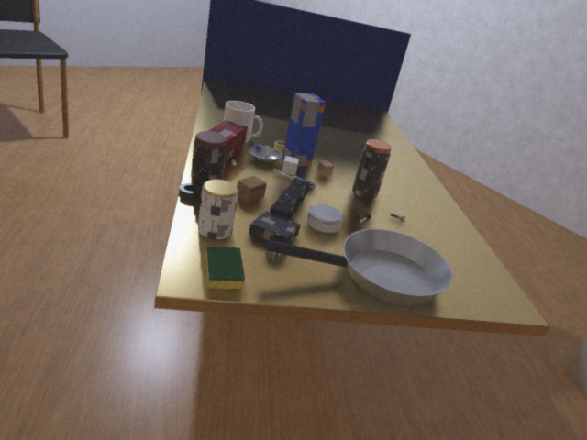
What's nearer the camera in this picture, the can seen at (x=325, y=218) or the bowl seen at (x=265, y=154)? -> can
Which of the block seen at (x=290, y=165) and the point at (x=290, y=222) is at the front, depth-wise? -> point at (x=290, y=222)
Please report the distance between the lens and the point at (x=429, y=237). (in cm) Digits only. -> 124
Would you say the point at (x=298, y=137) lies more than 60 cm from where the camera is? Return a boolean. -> true
